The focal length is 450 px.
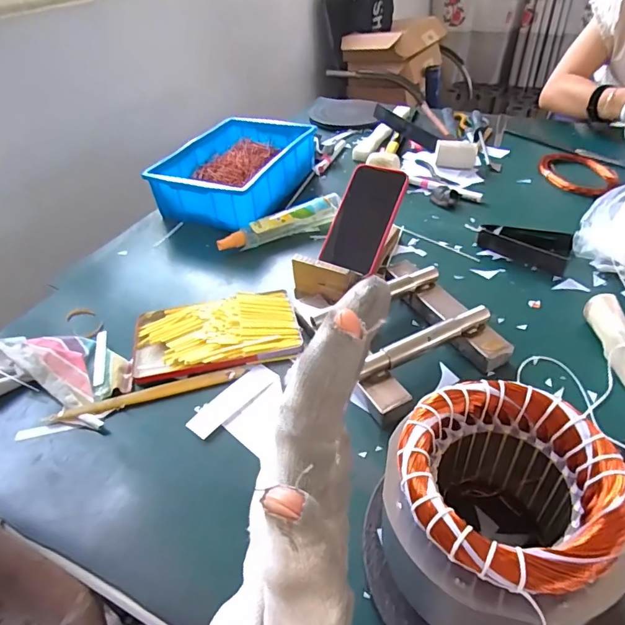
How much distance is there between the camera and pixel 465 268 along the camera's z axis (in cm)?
64.7

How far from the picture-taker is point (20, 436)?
470 millimetres

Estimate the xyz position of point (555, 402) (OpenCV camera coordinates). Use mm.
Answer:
(159, 59, 298)

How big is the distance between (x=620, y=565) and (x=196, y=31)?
5.117 feet

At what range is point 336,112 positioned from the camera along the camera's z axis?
109.0 cm

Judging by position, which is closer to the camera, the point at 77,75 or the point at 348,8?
the point at 77,75

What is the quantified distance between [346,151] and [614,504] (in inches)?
33.21

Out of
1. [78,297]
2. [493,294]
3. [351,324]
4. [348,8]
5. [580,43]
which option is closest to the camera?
[351,324]

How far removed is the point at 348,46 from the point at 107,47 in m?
0.86

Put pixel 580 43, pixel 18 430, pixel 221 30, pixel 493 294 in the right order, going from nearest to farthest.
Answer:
pixel 18 430
pixel 493 294
pixel 580 43
pixel 221 30

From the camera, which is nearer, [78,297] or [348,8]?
[78,297]

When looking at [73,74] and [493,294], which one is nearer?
[493,294]

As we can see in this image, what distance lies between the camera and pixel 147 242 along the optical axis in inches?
29.65

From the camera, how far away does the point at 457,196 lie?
763 millimetres

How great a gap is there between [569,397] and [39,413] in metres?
0.57

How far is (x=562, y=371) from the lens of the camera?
498mm

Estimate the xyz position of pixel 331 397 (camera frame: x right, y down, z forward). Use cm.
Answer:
(0.6, 2.8, 15.0)

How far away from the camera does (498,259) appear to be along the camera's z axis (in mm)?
652

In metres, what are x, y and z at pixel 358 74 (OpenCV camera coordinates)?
(0.173, -0.889, 1.699)

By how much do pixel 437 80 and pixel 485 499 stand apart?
1.70m

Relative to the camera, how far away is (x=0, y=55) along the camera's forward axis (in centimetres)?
96.3

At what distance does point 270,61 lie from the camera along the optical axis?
1.56 m

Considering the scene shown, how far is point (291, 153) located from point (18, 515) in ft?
2.12
